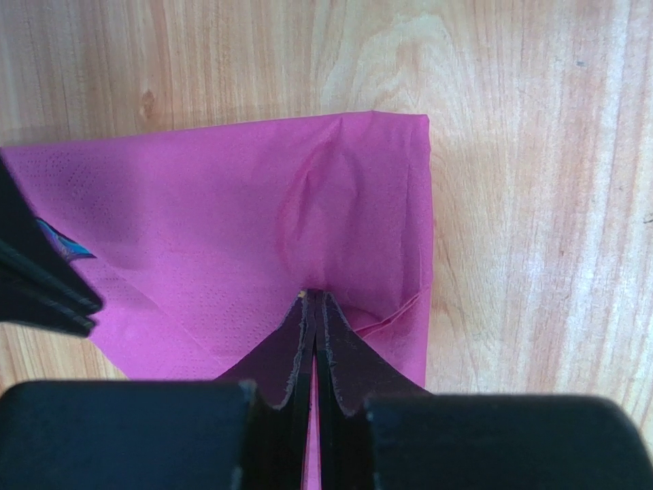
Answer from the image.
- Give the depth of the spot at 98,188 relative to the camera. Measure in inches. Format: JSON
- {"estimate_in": 6.3}
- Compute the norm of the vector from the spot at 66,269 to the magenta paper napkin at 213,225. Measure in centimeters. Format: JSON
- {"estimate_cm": 4.9}
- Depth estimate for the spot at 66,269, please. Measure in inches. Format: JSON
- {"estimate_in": 4.5}
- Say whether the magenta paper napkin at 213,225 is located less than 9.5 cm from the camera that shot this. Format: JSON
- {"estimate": false}
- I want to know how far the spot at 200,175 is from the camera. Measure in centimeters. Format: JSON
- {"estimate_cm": 14.8}
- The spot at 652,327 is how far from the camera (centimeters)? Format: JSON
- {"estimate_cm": 12.9}
